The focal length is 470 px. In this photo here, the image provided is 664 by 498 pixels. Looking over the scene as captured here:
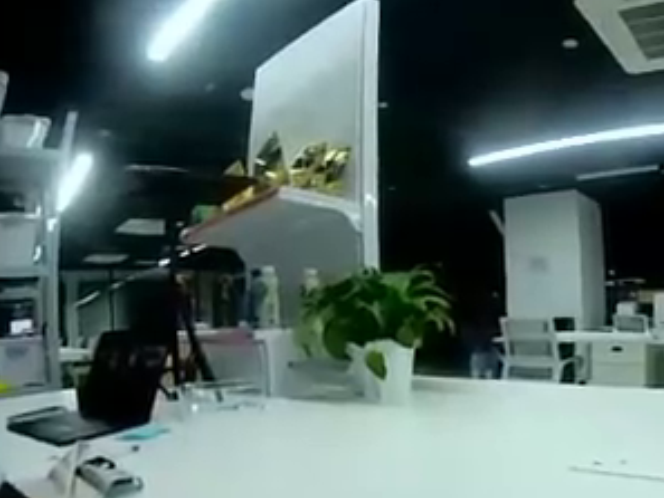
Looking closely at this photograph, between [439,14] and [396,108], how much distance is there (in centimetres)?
124.0

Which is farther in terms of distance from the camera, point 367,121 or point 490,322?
point 490,322

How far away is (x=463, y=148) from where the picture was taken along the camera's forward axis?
4.365 meters

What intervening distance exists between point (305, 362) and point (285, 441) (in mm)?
484

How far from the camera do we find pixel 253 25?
268.6 cm

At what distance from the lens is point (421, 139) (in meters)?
4.232

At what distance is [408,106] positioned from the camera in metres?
3.642

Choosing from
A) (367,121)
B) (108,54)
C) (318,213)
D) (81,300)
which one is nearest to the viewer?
(318,213)

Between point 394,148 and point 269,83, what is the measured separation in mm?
2648

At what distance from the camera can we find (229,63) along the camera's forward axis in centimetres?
310.0

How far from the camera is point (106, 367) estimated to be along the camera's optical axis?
1016 millimetres

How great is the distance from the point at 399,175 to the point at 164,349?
172.68 inches

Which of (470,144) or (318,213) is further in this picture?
(470,144)

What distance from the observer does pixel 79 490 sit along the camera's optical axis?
43.9cm

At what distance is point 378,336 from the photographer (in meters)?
1.000

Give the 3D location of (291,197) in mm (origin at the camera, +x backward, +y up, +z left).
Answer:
(-1280, 141, 111)

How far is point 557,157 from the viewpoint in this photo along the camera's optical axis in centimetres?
487.9

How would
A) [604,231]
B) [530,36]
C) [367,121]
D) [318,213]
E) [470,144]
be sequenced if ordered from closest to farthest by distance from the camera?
[318,213], [367,121], [530,36], [470,144], [604,231]

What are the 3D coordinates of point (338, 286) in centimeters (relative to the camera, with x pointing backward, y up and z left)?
(-105.3, -8.4, -1.5)

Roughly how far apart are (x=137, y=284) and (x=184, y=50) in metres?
4.645

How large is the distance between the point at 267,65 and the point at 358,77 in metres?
0.673

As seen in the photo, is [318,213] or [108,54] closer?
[318,213]

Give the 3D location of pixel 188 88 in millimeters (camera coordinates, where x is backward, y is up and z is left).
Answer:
(-3368, 1256, 1130)
